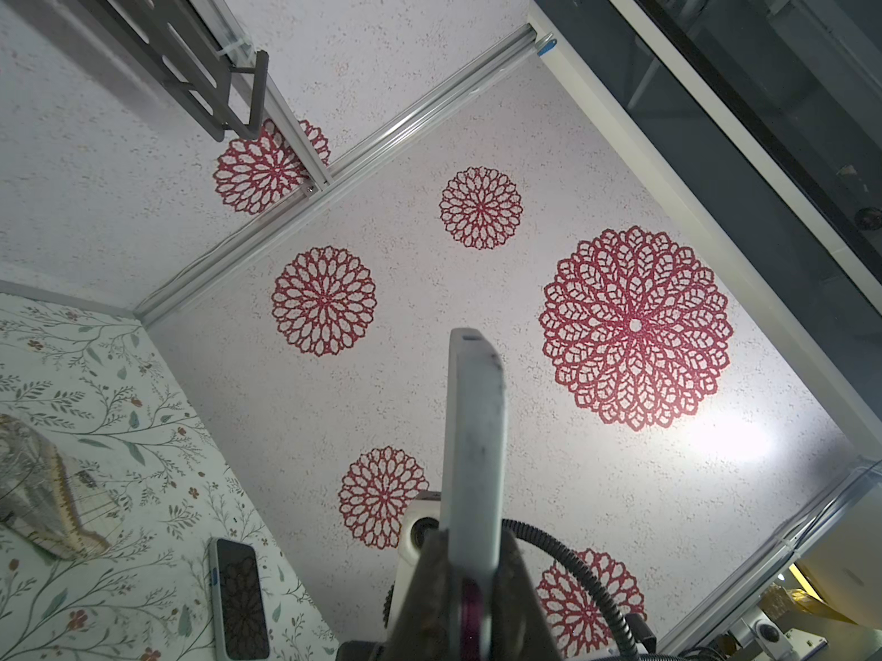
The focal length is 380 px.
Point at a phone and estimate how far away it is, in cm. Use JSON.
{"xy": [240, 630], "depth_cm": 45.0}
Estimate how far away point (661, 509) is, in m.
0.716
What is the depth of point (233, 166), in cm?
61.1
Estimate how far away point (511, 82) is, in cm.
80.4
